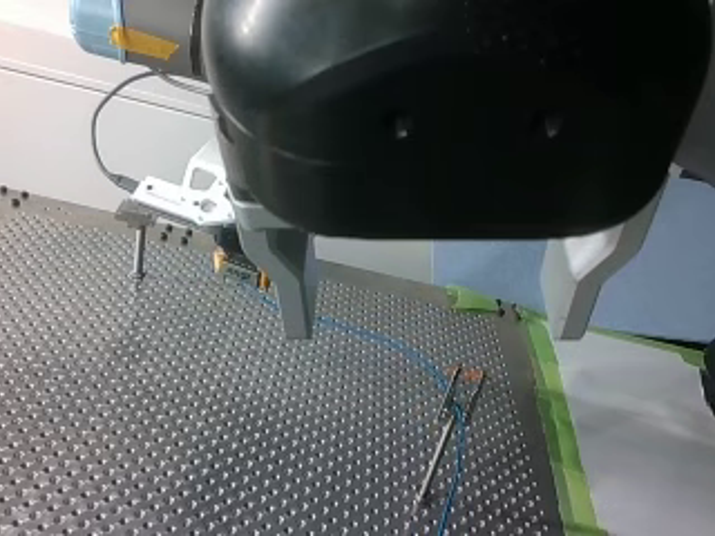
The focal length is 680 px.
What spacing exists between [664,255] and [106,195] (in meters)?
1.163

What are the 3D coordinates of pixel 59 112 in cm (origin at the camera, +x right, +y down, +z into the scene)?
(-61.0, -31.8, 143.2)

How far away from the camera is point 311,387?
798mm

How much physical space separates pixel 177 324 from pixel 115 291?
3.89 inches

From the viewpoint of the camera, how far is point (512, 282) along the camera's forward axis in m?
1.173

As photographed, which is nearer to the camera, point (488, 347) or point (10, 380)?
point (10, 380)

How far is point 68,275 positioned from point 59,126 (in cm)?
68.9

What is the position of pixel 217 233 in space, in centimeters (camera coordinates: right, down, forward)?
(-13.0, -3.2, 63.9)

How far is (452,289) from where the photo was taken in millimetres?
1078

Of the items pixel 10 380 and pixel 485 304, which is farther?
pixel 485 304

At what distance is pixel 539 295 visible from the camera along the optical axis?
1154mm

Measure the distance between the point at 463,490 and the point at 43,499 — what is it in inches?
15.76

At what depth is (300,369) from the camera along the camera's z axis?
82.1 cm

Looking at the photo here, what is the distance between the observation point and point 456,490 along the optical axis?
2.313 ft

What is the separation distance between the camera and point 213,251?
1020mm

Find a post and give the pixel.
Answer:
(443,447)

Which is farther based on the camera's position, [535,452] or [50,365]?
[535,452]

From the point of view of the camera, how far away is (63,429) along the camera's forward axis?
660 millimetres
